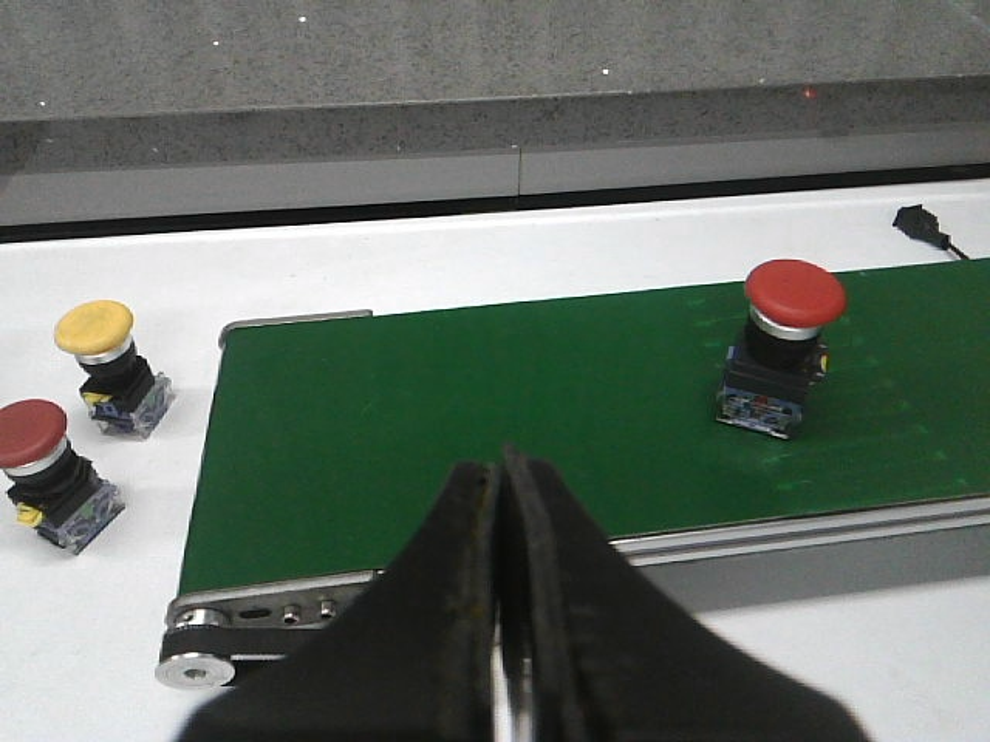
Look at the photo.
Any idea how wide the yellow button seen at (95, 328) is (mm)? 37 millimetres
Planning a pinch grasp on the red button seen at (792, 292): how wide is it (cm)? 3.8 centimetres
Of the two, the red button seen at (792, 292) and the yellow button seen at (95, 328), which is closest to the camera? the red button
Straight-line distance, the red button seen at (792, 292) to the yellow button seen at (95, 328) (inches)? 13.2 inches
